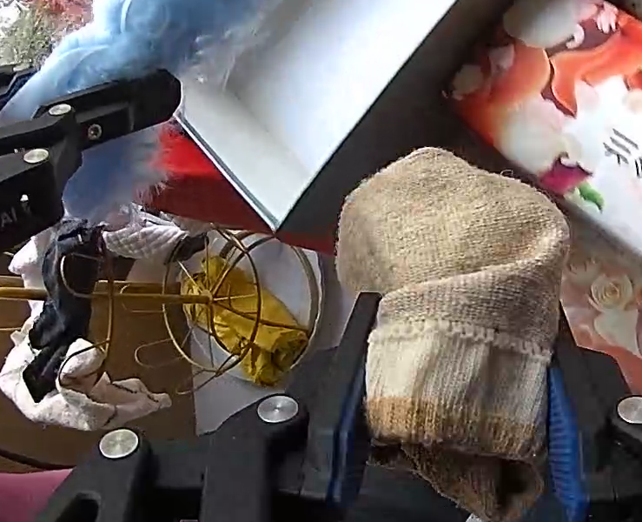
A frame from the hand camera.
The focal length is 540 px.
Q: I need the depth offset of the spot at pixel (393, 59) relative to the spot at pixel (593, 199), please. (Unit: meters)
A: It's 0.121 m farther away.
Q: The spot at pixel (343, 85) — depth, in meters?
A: About 0.349 m.
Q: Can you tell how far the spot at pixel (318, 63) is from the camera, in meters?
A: The depth is 0.361 m.
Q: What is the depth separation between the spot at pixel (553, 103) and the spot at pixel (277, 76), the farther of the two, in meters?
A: I'd say 0.166 m.
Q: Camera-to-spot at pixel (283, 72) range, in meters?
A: About 0.378 m from the camera.
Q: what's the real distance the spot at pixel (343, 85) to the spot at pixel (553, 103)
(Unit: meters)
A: Estimated: 0.168 m.
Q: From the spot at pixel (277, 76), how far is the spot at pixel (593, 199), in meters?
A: Around 0.255 m, point to point.
